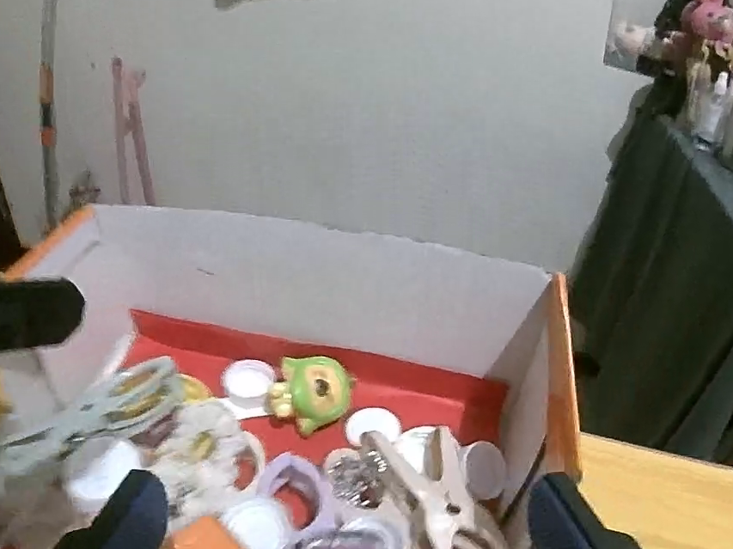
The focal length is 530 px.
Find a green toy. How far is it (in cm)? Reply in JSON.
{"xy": [312, 390], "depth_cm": 29.4}
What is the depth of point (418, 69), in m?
0.99
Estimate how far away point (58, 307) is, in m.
0.13
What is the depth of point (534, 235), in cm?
115.9
